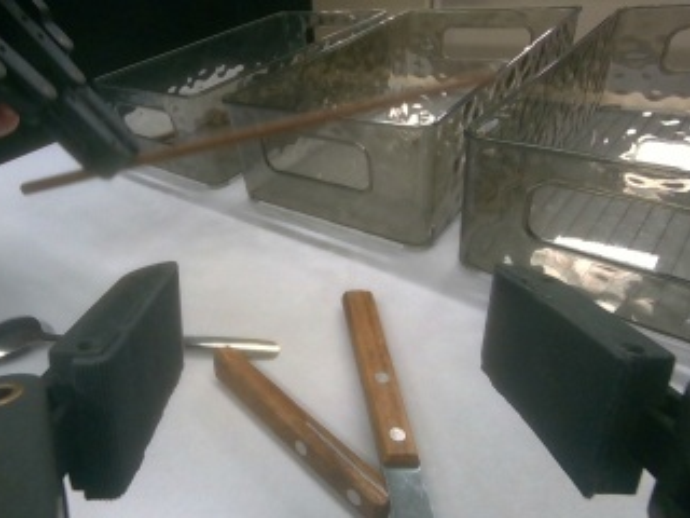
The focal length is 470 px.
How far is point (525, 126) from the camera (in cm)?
27.1
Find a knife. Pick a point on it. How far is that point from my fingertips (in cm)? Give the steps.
Where the fingertips would meet: at (327, 286), depth ≈ 11.2 cm
Knife: at (356, 480), depth ≈ 15.9 cm
Forward = object depth − fingertip depth = 15.9 − 11.2 = 4.7 cm
Right of the fingertips ≈ 1.4 cm
Down from the fingertips ≈ 6.9 cm
Distance = √(forward² + right² + down²) = √(4.7² + 1.4² + 6.9²) = 8.5 cm
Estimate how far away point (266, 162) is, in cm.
31.9
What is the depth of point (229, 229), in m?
0.33
